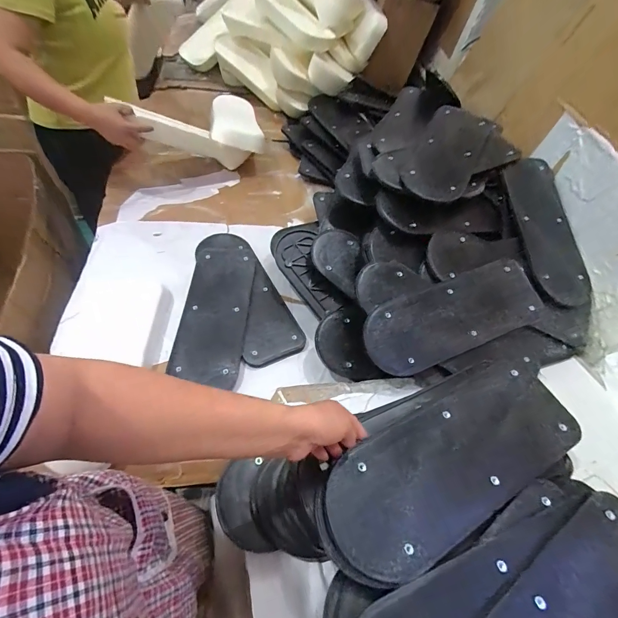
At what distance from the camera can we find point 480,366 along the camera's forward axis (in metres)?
0.60

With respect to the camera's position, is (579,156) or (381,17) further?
(381,17)

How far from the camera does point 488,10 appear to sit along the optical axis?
1291mm

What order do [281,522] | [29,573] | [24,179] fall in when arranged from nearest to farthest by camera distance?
[29,573] < [281,522] < [24,179]

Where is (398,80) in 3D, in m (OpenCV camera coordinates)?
(0.390, -0.999, 1.534)

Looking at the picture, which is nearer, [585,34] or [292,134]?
[585,34]

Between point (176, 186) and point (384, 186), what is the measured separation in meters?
0.65

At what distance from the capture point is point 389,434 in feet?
1.60

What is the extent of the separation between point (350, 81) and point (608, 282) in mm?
1142

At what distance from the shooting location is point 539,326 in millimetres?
761

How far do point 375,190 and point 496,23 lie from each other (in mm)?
934

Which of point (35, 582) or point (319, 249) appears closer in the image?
point (35, 582)

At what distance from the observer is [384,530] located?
1.345 ft

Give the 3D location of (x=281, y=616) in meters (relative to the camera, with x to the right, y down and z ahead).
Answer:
(-0.036, 0.403, 0.445)

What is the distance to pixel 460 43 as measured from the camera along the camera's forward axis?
1.40 m

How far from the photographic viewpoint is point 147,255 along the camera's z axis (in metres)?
0.89

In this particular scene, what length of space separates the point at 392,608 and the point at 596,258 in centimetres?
85.3

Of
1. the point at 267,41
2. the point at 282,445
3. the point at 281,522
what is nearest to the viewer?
the point at 282,445

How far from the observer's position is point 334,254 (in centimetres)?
82.8

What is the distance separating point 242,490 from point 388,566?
0.24 m

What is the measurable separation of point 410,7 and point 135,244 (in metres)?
1.22

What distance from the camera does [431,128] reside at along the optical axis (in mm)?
964

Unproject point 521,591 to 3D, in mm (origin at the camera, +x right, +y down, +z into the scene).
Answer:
(236, 316, 387)
